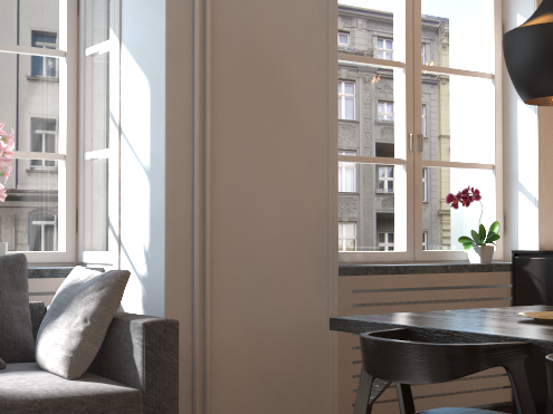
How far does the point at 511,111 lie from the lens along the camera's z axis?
5.79m

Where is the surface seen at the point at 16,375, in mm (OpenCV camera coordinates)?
(-966, 626, 3649)

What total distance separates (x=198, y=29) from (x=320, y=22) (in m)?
0.71

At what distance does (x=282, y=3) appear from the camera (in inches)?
184

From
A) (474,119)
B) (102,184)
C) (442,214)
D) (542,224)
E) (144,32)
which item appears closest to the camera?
(144,32)

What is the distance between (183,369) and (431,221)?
2233 inches

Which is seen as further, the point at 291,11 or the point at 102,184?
the point at 102,184

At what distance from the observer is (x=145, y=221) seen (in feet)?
14.6

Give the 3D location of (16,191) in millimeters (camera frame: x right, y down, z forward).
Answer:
(-14013, -840, 52920)

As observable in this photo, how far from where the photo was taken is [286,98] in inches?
184

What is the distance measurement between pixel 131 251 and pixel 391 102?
56431 mm

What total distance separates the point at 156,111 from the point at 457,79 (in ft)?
63.6

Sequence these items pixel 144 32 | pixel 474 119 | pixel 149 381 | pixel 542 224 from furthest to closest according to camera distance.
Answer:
1. pixel 474 119
2. pixel 542 224
3. pixel 144 32
4. pixel 149 381

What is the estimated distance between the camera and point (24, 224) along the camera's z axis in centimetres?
5287

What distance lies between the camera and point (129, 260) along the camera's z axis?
4.57 m

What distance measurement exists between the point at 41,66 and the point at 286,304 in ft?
168

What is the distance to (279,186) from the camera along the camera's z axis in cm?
463

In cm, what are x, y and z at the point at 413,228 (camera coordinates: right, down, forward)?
(75, 12, 542)

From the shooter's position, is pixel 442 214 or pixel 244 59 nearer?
pixel 244 59

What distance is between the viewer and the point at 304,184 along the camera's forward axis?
4.71 metres

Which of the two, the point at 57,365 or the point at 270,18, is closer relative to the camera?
the point at 57,365

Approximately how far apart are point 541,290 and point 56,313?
270 cm

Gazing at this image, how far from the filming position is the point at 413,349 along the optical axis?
2664 mm
